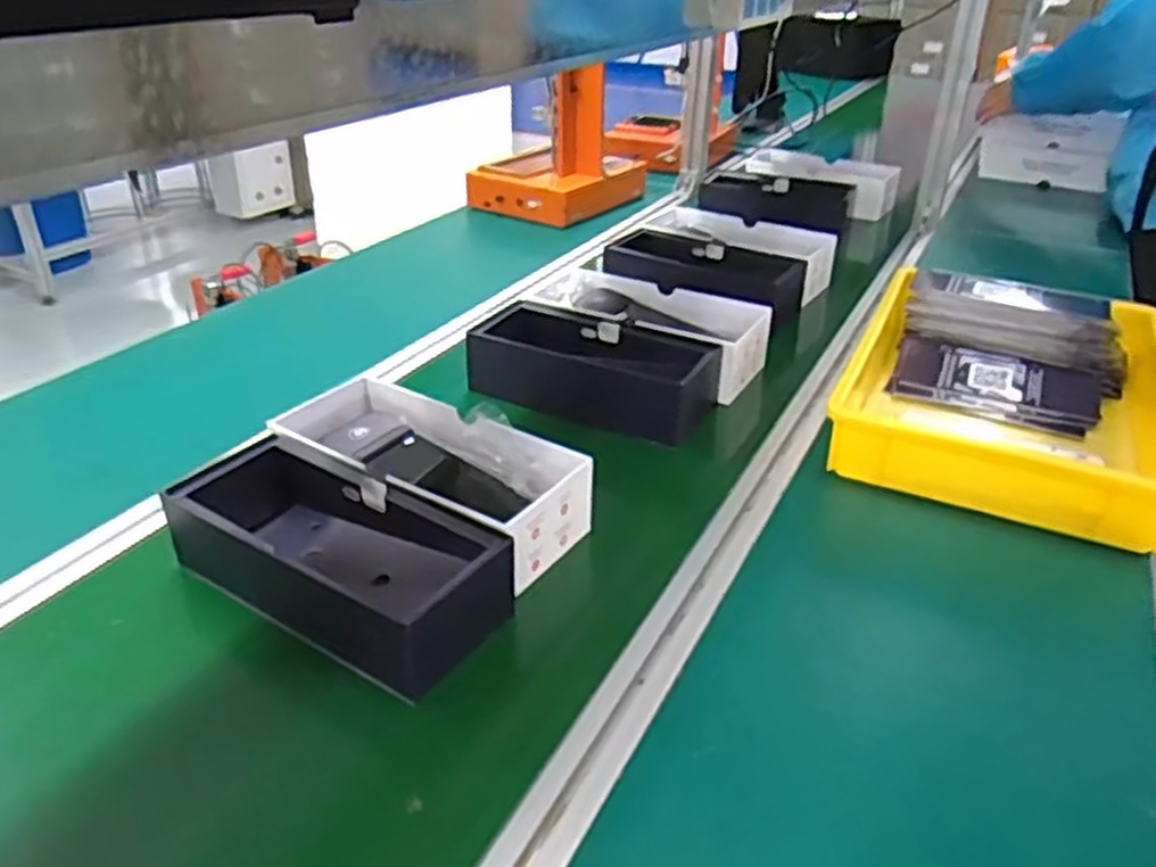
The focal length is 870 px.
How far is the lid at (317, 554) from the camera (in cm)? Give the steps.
Edge pixels: (202, 469), (486, 638)
True size ≈ 25.2 cm
Size in pixels = sqrt((486 - 202)^2 + (638 - 469)^2) = 330 px
Depth = focal length * true size / size in pixels = 870 * 25.2 / 330 = 66.4 cm
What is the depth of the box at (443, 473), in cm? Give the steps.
Edge pixels: (341, 385), (579, 543)
True size ≈ 24.6 cm
Size in pixels = sqrt((579 - 341)^2 + (543 - 385)^2) = 286 px
Depth = focal length * true size / size in pixels = 870 * 24.6 / 286 = 74.8 cm
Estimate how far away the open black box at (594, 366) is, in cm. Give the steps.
Edge pixels: (466, 340), (716, 398)
True size ≈ 27.9 cm
Size in pixels = sqrt((716 - 466)^2 + (398 - 340)^2) = 257 px
Depth = focal length * true size / size in pixels = 870 * 27.9 / 257 = 94.4 cm
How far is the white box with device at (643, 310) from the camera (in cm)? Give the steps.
Edge pixels: (557, 272), (756, 377)
True size ≈ 26.3 cm
Size in pixels = sqrt((756 - 557)^2 + (377 - 272)^2) = 225 px
Depth = focal length * true size / size in pixels = 870 * 26.3 / 225 = 101.7 cm
